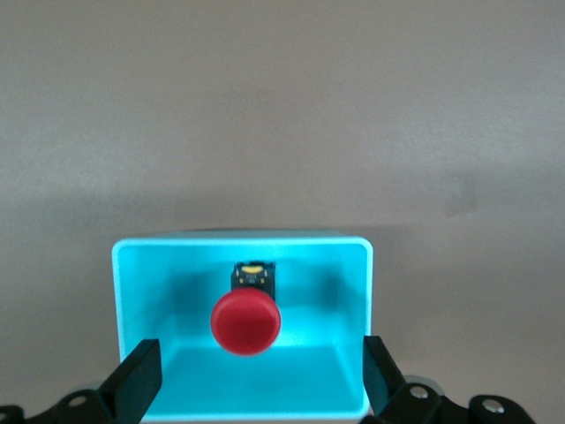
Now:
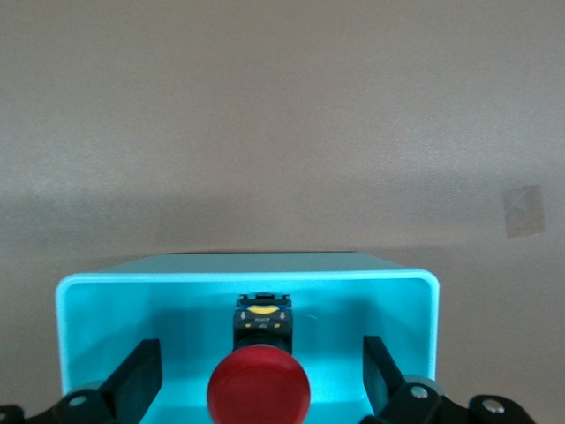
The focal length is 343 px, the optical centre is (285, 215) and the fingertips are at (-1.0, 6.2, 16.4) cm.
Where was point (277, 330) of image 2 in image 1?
[262, 285]
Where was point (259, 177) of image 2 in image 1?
[248, 171]
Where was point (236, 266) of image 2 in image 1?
[230, 236]
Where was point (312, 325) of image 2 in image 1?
[291, 286]
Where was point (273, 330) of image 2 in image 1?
[260, 285]
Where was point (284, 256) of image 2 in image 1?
[268, 232]
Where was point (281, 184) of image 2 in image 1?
[265, 177]
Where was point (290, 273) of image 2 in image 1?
[270, 239]
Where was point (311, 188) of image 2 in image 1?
[289, 180]
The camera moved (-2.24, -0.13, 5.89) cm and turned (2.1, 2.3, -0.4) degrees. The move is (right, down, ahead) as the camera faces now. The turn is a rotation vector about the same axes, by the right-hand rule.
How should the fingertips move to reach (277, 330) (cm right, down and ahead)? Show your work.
Match in image 1: (262, 285)
Lens distortion: small
With the camera's turn undone = (262, 285) rotated by (-2.1, -2.3, 0.4) degrees = (247, 298)
Disparity in y = 298 - 330 = -32 px
Pixels from centre = 298 - 215 = 83 px
Depth = (focal length * move down - pixels from centre * move ahead) / disparity = (343 * (-0.13) - 83 * 5.89) / (-32) = (-44.59 - 488.87) / (-32) = -533.46 / (-32) = 16.7 cm
Right of the camera = (x - centre x) * depth / focal length = (277 - 285) * 16.7 / 343 = -0.4 cm
Down from the camera = (y - centre y) * depth / focal length = (330 - 215) * 16.7 / 343 = 5.6 cm
From the fingertips = (right, down, depth) - fingertips = (-0.4, 5.6, 16.7) - (-1.0, 6.2, 16.4) = (0.6, -0.6, 0.3) cm
Would the fingertips close on that exact spot? yes
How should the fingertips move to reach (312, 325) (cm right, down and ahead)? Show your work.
Match in image 1: (291, 286)
Lens distortion: small
With the camera's turn undone = (291, 286) rotated by (-2.1, -2.3, 0.4) degrees = (277, 299)
Disparity in x = 277 - 312 = -35 px
Pixels from centre = 277 - 285 = -8 px
Depth = (focal length * move right - pixels from centre * move ahead) / disparity = (343 * (-2.24) - (-8) * 5.89) / (-35) = (-768.32 - (-47.12)) / (-35) = -721.2 / (-35) = 20.6 cm
Right of the camera = (x - centre x) * depth / focal length = (312 - 285) * 20.6 / 343 = 1.6 cm
Down from the camera = (y - centre y) * depth / focal length = (325 - 215) * 20.6 / 343 = 6.6 cm
From the fingertips = (right, down, depth) - fingertips = (1.6, 6.6, 20.6) - (-1.0, 6.2, 16.4) = (2.6, 0.4, 4.2) cm
Would the fingertips close on that exact spot? no
